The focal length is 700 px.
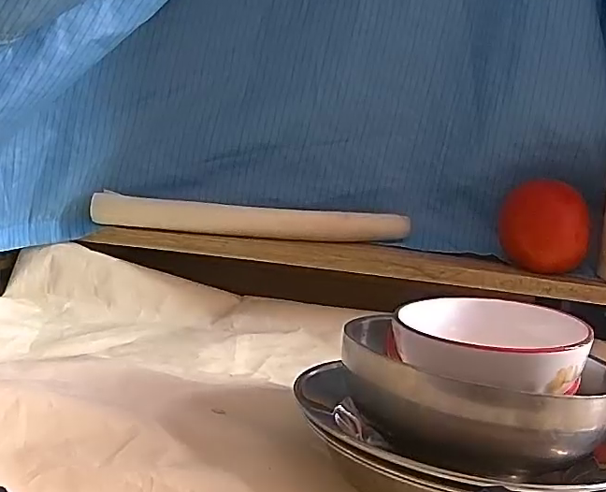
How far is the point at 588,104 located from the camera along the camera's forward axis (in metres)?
0.494

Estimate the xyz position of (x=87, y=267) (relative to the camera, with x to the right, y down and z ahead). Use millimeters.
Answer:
(-159, 14, 501)

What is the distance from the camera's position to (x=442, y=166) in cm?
54.2

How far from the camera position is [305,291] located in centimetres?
52.1

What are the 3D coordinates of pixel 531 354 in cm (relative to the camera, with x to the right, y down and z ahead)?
(8.8, 4.0, 25.5)

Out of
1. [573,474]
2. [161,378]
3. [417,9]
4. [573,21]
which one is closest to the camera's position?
[573,474]

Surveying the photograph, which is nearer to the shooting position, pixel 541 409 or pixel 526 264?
pixel 541 409

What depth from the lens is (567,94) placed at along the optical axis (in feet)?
1.626

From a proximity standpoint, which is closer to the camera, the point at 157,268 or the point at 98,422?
the point at 98,422

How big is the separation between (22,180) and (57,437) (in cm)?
26.0

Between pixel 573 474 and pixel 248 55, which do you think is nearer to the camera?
pixel 573 474

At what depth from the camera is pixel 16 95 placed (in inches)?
15.10

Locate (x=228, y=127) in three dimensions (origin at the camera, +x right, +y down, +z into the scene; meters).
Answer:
(-0.056, -0.091, 0.533)

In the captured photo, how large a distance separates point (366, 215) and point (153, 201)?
6.16 inches

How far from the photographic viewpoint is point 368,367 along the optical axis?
0.875 ft

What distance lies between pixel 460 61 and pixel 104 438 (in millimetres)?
400

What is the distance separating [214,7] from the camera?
0.514 m

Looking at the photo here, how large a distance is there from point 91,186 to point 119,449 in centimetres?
28.4

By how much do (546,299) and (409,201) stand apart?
13.3cm

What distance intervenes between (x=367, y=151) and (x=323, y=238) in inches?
3.34

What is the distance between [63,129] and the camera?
478mm

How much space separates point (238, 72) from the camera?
0.528 meters

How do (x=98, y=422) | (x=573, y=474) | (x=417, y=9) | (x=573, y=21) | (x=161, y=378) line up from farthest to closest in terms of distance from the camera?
(x=417, y=9), (x=573, y=21), (x=161, y=378), (x=98, y=422), (x=573, y=474)
